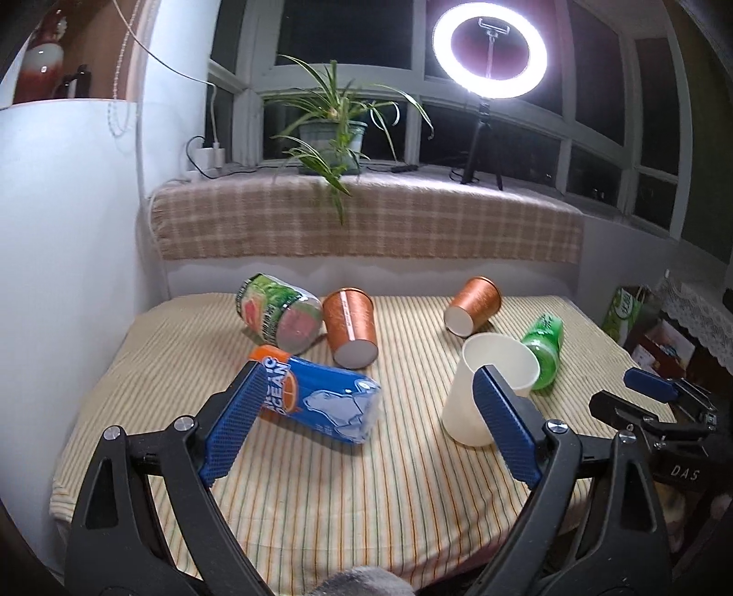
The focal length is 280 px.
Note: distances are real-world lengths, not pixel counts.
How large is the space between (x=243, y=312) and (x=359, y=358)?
0.526ft

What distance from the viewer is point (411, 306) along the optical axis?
468 mm

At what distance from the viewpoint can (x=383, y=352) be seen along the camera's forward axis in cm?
35.9

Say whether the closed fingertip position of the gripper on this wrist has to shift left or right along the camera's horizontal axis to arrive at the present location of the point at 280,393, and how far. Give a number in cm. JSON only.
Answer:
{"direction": "left", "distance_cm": 7.5}

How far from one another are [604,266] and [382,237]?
63.1 cm

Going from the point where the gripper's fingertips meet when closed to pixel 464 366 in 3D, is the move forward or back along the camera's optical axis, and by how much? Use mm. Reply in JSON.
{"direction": "forward", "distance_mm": 80}

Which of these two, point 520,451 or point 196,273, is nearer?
point 520,451

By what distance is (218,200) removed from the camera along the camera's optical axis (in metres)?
0.416

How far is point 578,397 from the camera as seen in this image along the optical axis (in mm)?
275

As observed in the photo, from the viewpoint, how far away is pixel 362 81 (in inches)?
36.12

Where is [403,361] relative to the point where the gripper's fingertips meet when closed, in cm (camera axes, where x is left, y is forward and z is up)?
(-4.7, 21.6, -5.4)

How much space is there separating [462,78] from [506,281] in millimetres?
459

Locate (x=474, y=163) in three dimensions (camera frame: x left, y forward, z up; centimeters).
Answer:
(-22.6, 52.3, 26.9)

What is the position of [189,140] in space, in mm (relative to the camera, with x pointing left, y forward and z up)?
(426, 506, 360)

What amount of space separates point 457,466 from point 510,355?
0.115m

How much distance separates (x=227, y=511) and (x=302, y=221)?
0.418 metres

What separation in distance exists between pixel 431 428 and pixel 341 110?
0.556 m

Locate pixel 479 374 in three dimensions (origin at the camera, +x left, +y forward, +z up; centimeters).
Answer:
(-4.4, 10.1, -3.3)

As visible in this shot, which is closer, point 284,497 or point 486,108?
point 284,497

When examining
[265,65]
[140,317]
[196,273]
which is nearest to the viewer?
[140,317]

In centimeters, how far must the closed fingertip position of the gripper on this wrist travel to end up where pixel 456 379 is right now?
12.8

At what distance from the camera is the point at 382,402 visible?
0.283m

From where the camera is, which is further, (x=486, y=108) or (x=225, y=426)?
(x=486, y=108)

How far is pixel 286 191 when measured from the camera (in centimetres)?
42.8

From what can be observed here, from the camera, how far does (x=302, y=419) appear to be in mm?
223

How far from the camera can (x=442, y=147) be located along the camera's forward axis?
1.104 meters

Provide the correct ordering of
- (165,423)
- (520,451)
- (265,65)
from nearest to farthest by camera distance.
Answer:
1. (520,451)
2. (165,423)
3. (265,65)
